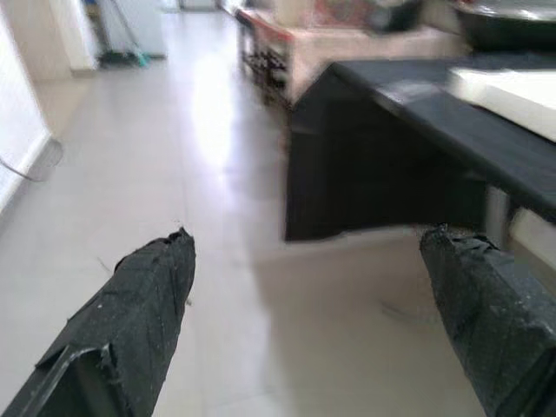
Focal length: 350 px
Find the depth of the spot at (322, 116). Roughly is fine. around 0.82 metres
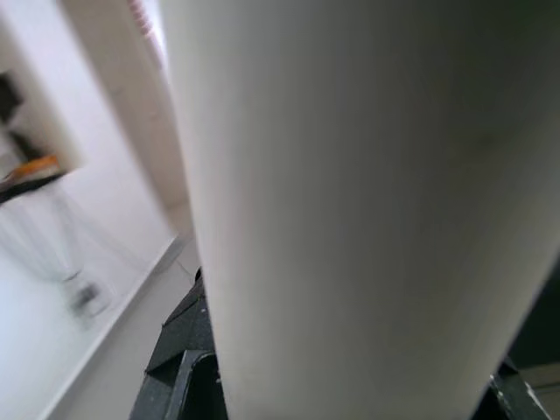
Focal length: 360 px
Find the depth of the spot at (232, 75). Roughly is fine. around 0.05 metres
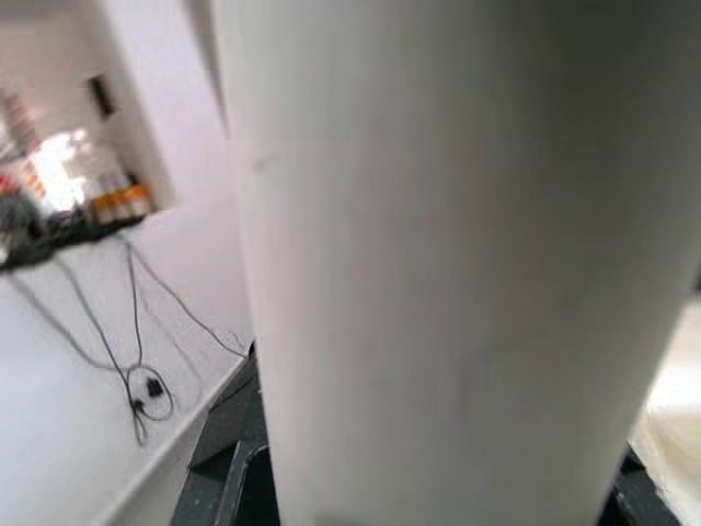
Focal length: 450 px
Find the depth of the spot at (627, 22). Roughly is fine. around 0.04 metres
